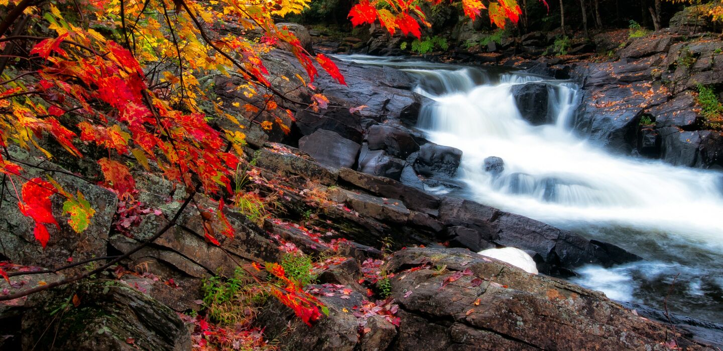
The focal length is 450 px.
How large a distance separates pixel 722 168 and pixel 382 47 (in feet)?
59.1

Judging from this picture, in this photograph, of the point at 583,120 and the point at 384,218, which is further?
the point at 583,120

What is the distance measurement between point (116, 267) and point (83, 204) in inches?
74.7

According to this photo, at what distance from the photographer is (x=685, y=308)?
6.97m

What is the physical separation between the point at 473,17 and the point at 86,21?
11.4 feet

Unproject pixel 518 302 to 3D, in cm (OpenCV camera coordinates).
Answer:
(134, 108, 380)

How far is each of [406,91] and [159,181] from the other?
12.2 meters

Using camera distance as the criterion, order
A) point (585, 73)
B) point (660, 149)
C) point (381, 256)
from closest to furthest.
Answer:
point (381, 256) → point (660, 149) → point (585, 73)

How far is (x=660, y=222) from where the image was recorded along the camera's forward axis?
1087cm

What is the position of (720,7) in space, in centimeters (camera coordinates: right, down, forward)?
(1148, -539, 1428)

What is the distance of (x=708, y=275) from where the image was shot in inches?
322

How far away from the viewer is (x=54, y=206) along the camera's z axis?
347cm

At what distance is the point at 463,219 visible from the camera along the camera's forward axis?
8.98m

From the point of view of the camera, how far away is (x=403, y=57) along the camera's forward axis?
25.0 metres

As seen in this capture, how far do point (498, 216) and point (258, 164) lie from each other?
4.98 metres

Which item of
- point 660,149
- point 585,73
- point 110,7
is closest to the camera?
point 110,7

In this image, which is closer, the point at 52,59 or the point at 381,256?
the point at 52,59

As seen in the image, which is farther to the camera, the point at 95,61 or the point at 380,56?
the point at 380,56

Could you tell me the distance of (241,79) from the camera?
912 centimetres

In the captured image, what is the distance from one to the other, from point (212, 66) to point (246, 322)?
7.92ft

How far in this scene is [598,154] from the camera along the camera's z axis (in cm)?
1482

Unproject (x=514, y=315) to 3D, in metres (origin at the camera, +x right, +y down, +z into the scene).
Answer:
(1.28, 1.17, 3.73)

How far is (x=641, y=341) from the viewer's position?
3.59 m
